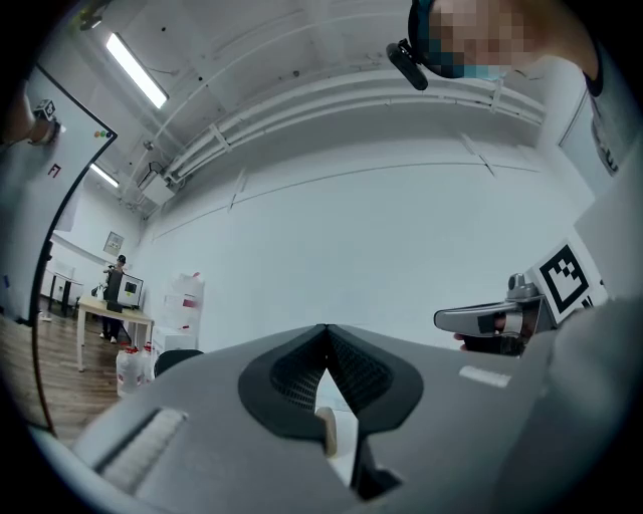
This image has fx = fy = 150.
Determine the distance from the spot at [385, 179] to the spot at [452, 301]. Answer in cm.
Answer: 90 centimetres.
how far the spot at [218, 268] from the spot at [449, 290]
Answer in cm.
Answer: 157 centimetres.
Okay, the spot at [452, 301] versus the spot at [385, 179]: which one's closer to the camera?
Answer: The spot at [452, 301].
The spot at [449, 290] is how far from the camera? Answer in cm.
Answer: 63 centimetres.
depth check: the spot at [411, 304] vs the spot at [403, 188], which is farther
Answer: The spot at [403, 188].
